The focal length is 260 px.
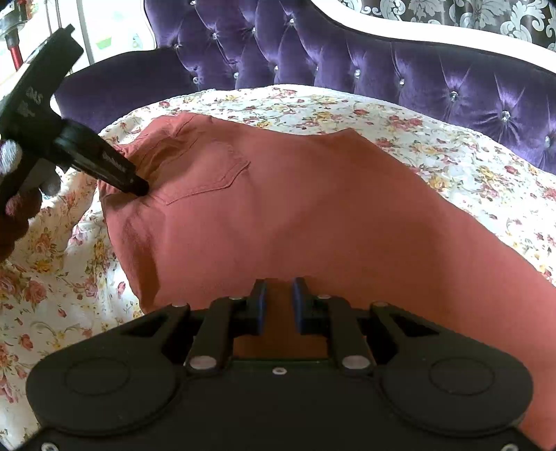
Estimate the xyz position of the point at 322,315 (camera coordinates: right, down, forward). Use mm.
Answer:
(15, 33, 91)

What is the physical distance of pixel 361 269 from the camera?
15.0cm

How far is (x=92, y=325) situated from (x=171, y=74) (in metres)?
0.601

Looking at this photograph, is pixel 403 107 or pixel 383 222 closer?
pixel 383 222

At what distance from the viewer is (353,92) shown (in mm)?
454

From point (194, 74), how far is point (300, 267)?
632 mm

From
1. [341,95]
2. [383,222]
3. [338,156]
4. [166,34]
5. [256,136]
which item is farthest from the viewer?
[166,34]

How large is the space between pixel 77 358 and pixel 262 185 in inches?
7.29

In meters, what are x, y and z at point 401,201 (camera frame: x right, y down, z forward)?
(0.092, -0.019, 0.183)

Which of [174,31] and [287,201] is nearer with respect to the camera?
[287,201]

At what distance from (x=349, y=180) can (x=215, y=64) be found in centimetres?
55.1

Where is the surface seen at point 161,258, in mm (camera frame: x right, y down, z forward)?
(-88, 23, 175)

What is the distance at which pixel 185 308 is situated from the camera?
8.3 centimetres

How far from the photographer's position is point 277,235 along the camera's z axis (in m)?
0.175

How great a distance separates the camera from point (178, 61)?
0.530 meters

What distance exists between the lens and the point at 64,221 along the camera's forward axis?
246 mm

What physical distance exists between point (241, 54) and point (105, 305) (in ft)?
1.952

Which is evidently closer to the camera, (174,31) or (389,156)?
(389,156)

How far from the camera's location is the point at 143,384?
0.044m

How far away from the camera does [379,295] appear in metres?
0.134

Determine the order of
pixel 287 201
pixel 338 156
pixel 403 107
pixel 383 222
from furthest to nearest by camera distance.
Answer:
1. pixel 403 107
2. pixel 338 156
3. pixel 287 201
4. pixel 383 222

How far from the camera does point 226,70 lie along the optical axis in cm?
55.8
